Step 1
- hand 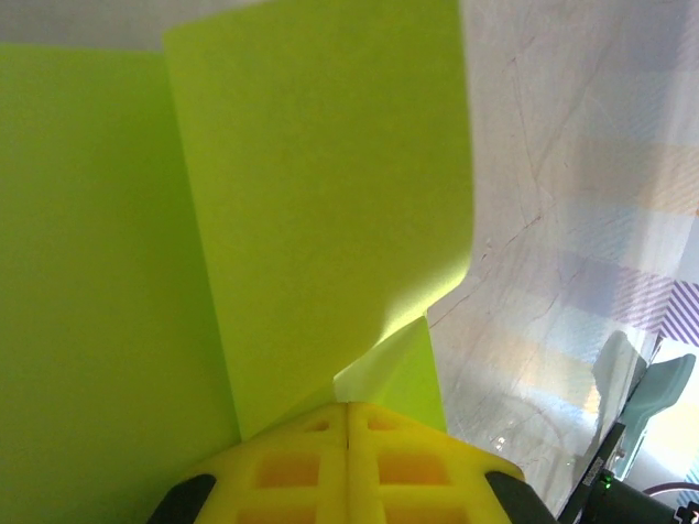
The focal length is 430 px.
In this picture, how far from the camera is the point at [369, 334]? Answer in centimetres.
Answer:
About 9.2cm
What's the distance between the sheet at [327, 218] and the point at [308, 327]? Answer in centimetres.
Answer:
About 2.0cm
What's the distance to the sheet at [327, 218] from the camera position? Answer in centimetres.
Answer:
About 7.5cm
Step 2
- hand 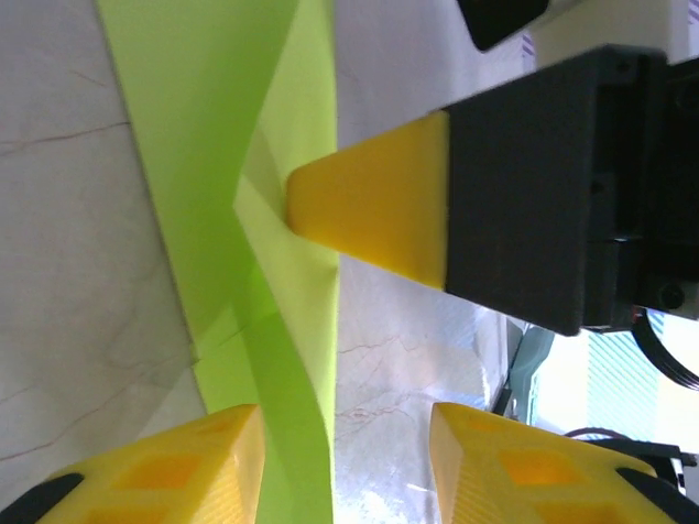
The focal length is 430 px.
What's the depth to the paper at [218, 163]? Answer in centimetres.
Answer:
About 11.3cm
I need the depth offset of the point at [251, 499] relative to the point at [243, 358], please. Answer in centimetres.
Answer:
About -4.2cm
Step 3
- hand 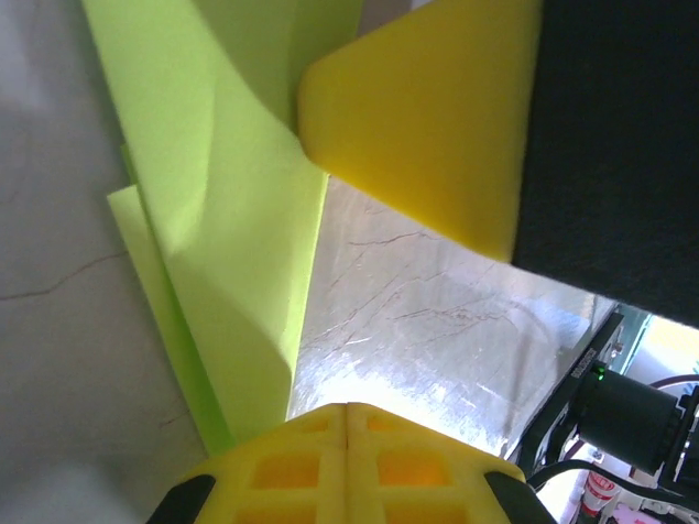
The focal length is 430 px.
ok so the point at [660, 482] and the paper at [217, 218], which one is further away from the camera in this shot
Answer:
The point at [660, 482]
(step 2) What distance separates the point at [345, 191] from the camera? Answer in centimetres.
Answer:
About 9.1cm
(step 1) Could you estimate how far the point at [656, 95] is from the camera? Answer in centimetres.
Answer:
About 22.2cm
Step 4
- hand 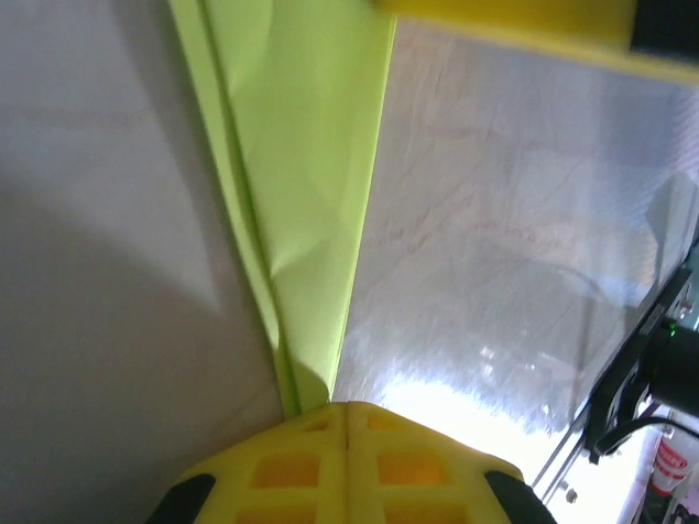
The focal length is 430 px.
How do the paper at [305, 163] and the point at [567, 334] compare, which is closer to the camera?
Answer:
The paper at [305, 163]
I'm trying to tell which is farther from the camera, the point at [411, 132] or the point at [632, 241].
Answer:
The point at [632, 241]
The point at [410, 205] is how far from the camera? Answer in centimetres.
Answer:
About 9.4cm
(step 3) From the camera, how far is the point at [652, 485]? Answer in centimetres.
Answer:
About 31.4cm
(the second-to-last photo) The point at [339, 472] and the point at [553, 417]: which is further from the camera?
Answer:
The point at [553, 417]
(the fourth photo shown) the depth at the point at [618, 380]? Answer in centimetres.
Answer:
About 28.4cm
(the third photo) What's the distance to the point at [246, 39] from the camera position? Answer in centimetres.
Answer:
About 6.3cm
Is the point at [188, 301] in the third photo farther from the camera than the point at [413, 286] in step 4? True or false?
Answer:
False
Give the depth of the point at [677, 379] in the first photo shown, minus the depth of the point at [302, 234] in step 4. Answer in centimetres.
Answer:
43.0cm
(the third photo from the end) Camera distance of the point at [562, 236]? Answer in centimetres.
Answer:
About 7.9cm
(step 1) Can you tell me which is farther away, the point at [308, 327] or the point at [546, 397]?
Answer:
The point at [546, 397]
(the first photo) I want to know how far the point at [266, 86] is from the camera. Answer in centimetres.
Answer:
About 6.1cm
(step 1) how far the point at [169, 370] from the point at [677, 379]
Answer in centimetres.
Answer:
About 61.5cm
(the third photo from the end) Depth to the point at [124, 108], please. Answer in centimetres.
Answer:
About 9.0cm
